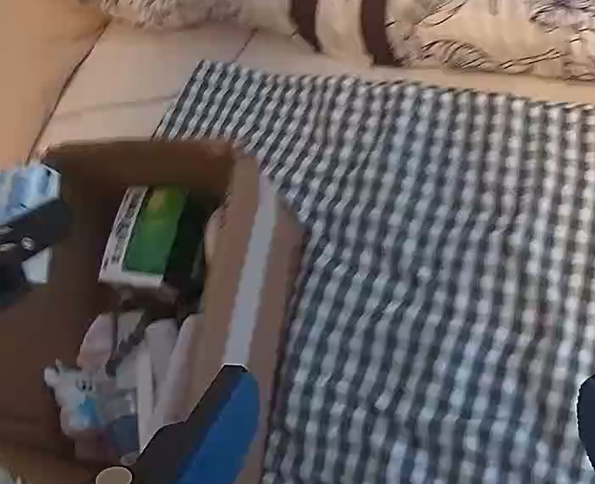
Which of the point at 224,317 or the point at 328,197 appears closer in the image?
the point at 224,317

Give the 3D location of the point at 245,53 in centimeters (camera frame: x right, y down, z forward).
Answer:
(-7.1, -22.6, 61.0)

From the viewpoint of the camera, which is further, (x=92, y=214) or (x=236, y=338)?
(x=92, y=214)

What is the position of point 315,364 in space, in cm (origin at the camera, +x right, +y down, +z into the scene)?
(1.2, 9.9, 41.8)

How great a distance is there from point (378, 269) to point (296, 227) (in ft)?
0.253

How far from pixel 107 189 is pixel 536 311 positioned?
0.392 m

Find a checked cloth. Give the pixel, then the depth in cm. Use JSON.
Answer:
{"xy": [590, 312], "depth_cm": 34.1}

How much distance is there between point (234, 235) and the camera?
0.349 meters

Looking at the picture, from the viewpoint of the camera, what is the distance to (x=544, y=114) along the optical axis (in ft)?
1.363

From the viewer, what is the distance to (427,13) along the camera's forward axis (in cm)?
45.7

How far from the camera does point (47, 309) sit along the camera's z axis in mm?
447

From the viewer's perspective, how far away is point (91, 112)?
67.5 cm

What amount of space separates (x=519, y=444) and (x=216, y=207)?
0.302 metres

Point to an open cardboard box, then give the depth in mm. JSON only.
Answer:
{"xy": [251, 278], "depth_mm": 363}

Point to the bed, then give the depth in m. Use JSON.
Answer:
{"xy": [150, 91], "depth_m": 0.647}

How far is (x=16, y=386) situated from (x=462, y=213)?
0.420 meters

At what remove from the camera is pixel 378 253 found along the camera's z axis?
1.407ft

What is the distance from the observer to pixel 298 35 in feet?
1.831

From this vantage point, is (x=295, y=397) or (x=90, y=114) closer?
(x=295, y=397)

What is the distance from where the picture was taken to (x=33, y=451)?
0.408m
